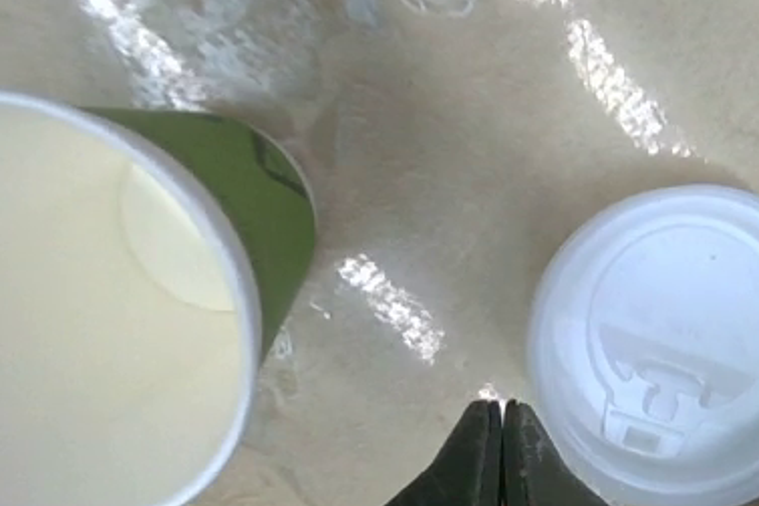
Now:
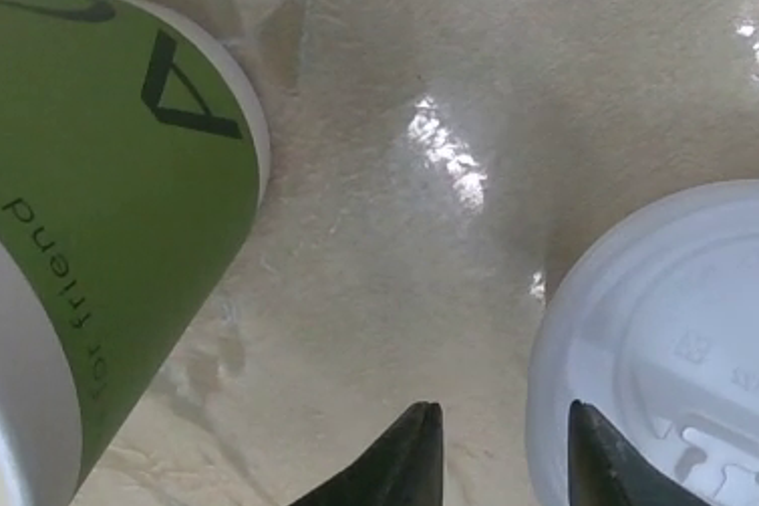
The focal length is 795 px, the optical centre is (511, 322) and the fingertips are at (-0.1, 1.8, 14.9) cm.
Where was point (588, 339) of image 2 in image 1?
[565, 318]
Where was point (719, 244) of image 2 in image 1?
[643, 235]
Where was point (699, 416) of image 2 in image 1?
[652, 360]
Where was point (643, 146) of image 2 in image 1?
[582, 180]
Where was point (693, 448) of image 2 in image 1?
[651, 384]
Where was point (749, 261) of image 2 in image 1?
[666, 245]
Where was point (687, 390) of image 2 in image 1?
[640, 343]
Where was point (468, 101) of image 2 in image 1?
[456, 164]
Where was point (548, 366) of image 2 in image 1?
[537, 347]
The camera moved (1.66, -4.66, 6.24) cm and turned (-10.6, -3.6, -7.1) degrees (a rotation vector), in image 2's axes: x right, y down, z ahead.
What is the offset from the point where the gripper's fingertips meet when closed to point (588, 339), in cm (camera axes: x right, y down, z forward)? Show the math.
In image 1: (565, 318)
Lens distortion: small
Without the rotation = (565, 318) rotated by (10.6, 3.6, 7.1) degrees = (626, 179)
Disparity in y = 179 − 339 = -160 px
Pixels from centre = 179 − 322 = -143 px
Depth = (focal length × move down − pixels from centre × move ahead) / disparity = (795 × (-4.66) − (-143) × 6.24) / (-160) = (-3704.7 − (-892.32)) / (-160) = -2812.38 / (-160) = 17.6 cm
Right of the camera = (x − centre x) × depth / focal length = (588 − 511) × 17.6 / 795 = 1.7 cm
Down from the camera = (y − centre y) × depth / focal length = (339 − 322) × 17.6 / 795 = 0.4 cm
From the fingertips = (right, down, depth) − fingertips = (1.7, 0.4, 17.6) − (-0.1, 1.8, 14.9) = (1.8, -1.4, 2.7) cm
Between the fingers? no
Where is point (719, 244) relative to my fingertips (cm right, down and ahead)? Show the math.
In image 1: (643, 235)
Lens distortion: small
Without the rotation = (643, 235) rotated by (10.6, 3.6, 7.1) degrees = (721, 101)
Disparity in y = 101 − 244 = -143 px
Pixels from centre = 101 − 322 = -221 px
Depth = (focal length × move down − pixels from centre × move ahead) / disparity = (795 × (-4.66) − (-221) × 6.24) / (-143) = (-3704.7 − (-1379.04)) / (-143) = -2325.66 / (-143) = 16.3 cm
Right of the camera = (x − centre x) × depth / focal length = (719 − 511) × 16.3 / 795 = 4.3 cm
Down from the camera = (y − centre y) × depth / focal length = (244 − 322) × 16.3 / 795 = -1.6 cm
From the fingertips = (right, down, depth) − fingertips = (4.3, -1.6, 16.3) − (-0.1, 1.8, 14.9) = (4.4, -3.4, 1.4) cm
Between the fingers? no
